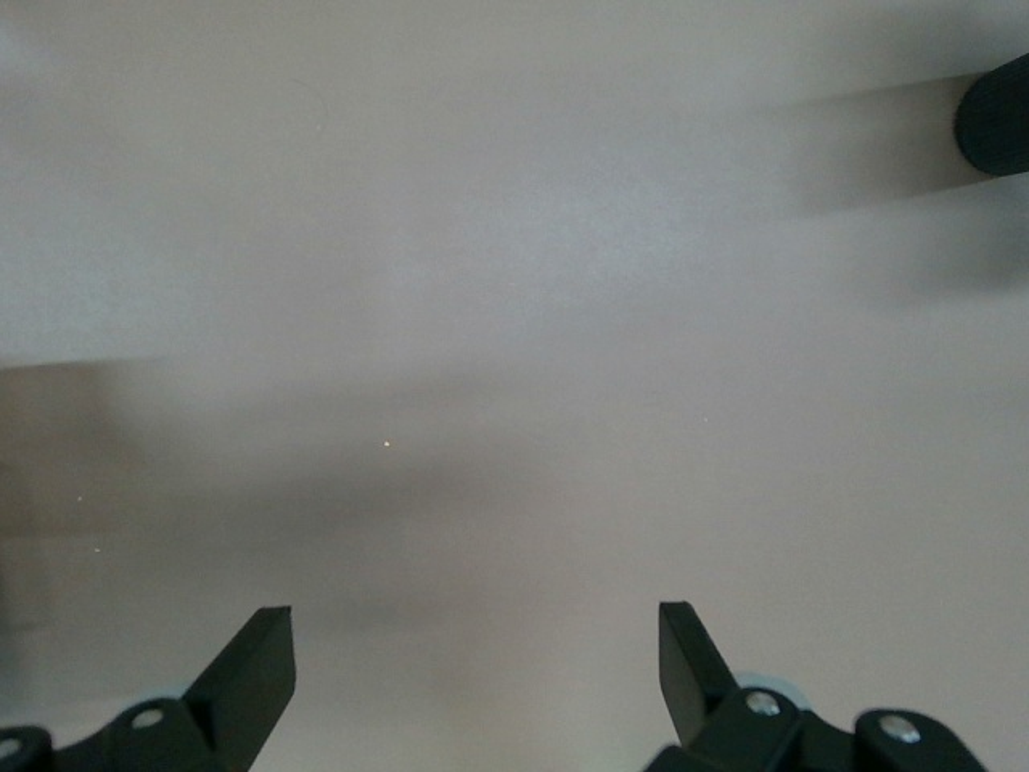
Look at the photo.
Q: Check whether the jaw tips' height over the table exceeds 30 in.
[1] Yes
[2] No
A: 2
